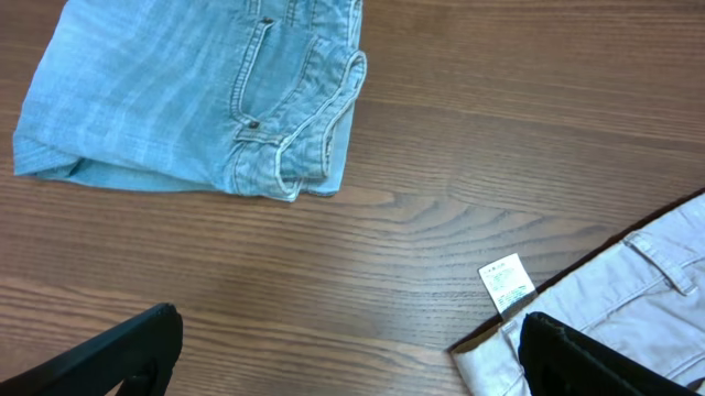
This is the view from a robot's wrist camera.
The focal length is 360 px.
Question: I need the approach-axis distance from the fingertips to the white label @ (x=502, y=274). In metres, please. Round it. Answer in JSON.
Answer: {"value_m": 0.17}

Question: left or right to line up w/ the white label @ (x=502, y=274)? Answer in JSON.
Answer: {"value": "right"}

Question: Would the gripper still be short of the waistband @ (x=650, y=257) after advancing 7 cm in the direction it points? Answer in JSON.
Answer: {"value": true}

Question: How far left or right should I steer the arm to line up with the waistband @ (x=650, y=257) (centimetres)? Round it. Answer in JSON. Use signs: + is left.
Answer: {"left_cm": -24}

